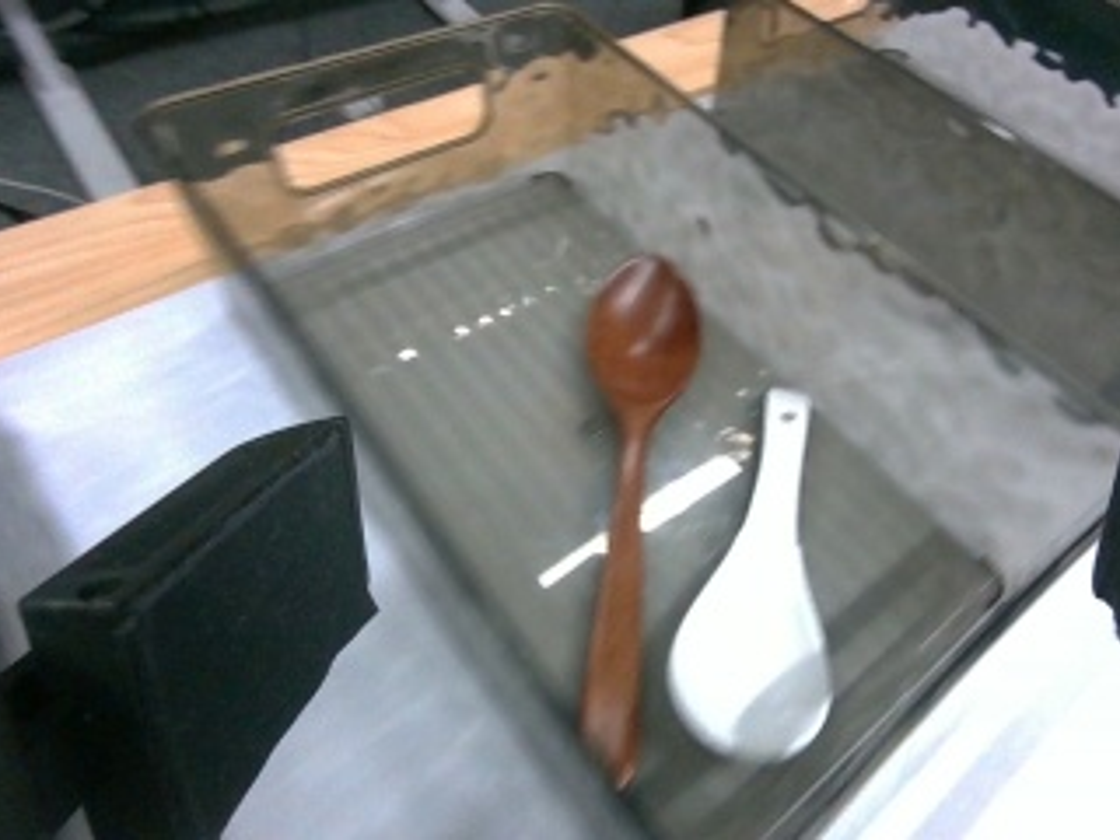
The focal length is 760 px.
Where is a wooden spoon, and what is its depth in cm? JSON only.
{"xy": [645, 313], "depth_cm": 26.3}
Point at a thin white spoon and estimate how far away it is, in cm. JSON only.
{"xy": [747, 659], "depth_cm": 20.2}
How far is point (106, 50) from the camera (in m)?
1.407
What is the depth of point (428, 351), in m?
0.276
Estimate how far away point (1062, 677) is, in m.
0.230
